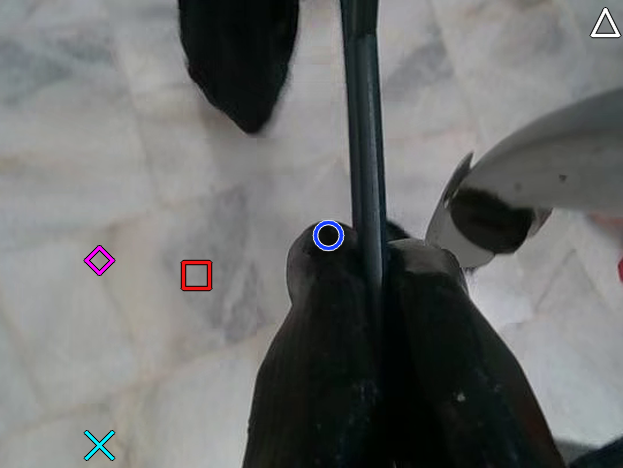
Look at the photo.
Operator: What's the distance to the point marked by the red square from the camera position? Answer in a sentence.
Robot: It's about 75.5 cm away.
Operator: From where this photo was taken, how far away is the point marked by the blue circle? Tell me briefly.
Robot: About 8.9 cm from the camera.
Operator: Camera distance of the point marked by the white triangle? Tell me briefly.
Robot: 94.6 cm or so.
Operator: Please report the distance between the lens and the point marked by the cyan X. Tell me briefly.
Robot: About 69.2 cm from the camera.
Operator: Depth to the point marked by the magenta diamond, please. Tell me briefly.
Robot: About 74.0 cm.
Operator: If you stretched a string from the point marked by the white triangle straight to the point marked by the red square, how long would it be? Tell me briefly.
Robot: ~97.6 cm
